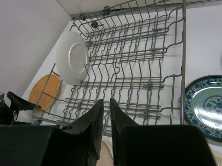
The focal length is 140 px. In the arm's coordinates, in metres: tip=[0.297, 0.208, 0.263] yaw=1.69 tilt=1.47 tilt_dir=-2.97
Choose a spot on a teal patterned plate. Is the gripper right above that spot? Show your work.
Teal patterned plate: at (204, 106)
Where the gripper would land: (153, 141)
Error right in the image ≈ 0.128 m
Error up in the image ≈ 0.060 m
Image right, in the arm's axes = (cos(yaw), sin(yaw)) = (cos(1.69), sin(1.69)) = (-0.119, 0.993)
Image up, in the arm's axes = (-sin(yaw), cos(yaw)) = (-0.993, -0.119)
Move = error right · image right + error up · image up = 0.128 · (-0.119, 0.993) + 0.060 · (-0.993, -0.119) = (-0.075, 0.120) m
Goal = tip + move = (0.297, 0.208) + (-0.075, 0.120) = (0.222, 0.328) m
Distance to move = √((-0.075)² + 0.120²) = 0.142 m
Lined up (within 0.02 m)? 0.142 ≥ 0.02, so no
